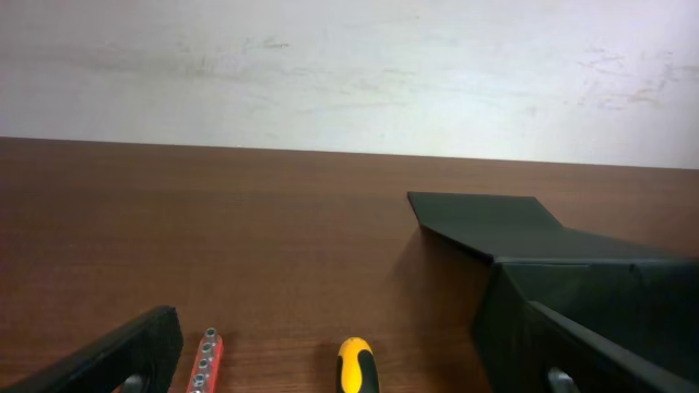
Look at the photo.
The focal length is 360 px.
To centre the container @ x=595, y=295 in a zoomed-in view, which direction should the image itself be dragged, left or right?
Left
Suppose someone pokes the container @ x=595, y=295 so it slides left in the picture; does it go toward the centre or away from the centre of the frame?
Toward the centre
